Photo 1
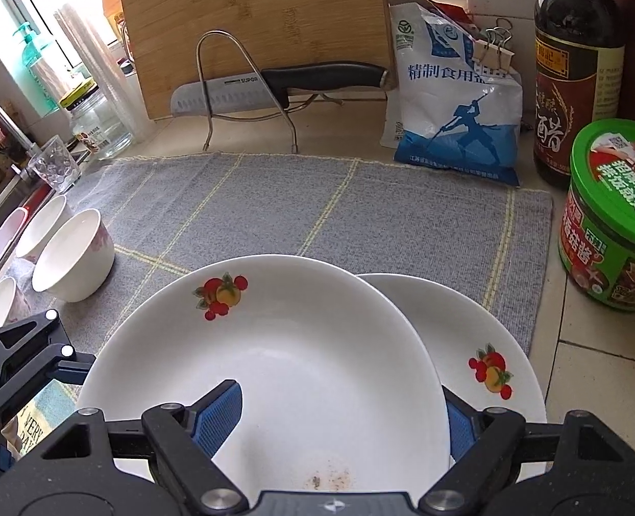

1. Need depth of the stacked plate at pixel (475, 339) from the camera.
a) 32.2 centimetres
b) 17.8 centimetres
b
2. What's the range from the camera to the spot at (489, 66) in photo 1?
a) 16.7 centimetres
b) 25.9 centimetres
b
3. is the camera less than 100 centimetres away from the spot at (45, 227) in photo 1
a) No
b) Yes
b
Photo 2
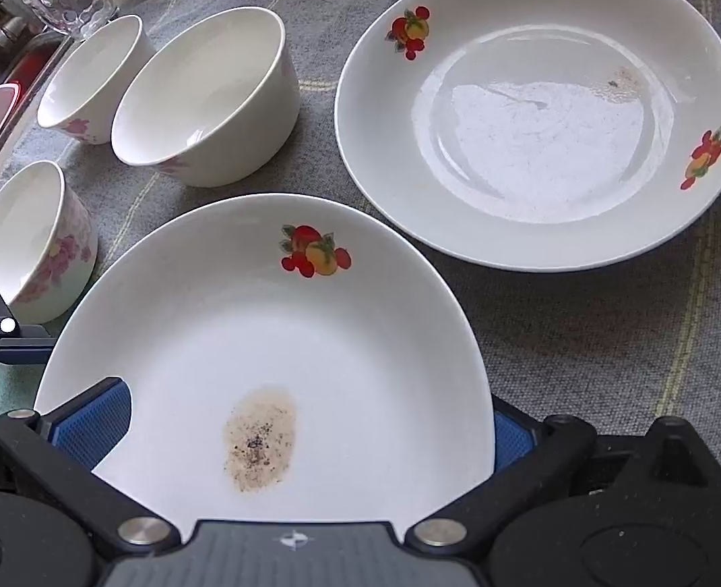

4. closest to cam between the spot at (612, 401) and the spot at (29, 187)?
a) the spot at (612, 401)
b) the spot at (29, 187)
a
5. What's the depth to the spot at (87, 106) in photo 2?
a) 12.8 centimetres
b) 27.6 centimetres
b
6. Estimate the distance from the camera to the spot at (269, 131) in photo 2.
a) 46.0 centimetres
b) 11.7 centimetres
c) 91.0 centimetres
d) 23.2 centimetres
d
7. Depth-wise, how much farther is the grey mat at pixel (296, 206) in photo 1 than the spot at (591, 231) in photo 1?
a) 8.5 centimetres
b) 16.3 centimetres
b
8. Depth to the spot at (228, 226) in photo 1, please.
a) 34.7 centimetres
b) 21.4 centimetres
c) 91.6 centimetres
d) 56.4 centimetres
a
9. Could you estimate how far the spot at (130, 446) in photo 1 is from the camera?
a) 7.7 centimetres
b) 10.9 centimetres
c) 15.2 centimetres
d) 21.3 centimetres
a
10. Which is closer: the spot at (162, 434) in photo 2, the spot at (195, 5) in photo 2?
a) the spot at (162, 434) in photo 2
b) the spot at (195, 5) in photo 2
a
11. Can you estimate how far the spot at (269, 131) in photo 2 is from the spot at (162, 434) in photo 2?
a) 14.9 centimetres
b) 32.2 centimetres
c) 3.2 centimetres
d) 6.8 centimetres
a
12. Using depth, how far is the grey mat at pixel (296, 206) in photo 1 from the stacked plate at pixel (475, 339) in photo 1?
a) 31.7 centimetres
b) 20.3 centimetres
b
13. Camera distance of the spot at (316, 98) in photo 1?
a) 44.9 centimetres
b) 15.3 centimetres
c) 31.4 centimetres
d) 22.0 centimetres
a
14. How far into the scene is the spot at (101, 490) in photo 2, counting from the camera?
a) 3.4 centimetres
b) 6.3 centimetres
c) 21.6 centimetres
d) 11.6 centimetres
b
